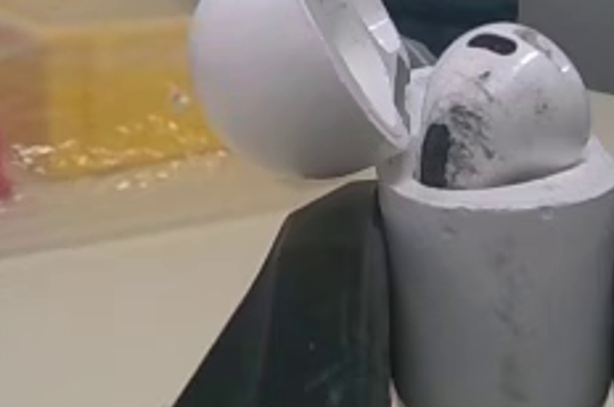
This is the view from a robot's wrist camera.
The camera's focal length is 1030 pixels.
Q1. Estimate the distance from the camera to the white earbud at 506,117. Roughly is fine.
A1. Approx. 3 inches

